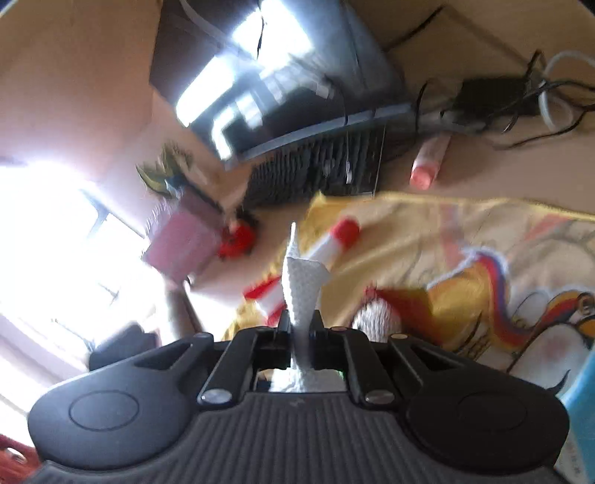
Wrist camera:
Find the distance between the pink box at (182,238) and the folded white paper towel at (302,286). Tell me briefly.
Looks like 587 mm.
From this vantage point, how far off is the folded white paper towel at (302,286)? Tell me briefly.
The camera is 122 mm from the folded white paper towel at (302,286).
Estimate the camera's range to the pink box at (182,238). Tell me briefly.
Looks like 635 mm.
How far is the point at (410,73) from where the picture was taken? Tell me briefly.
The camera is 346 mm from the point at (410,73).
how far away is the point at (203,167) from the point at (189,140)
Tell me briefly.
Around 151 mm, point to point.
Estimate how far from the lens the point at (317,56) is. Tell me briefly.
Around 274 mm.
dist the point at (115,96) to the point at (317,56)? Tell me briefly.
About 827 mm.
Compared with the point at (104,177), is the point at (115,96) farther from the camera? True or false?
false
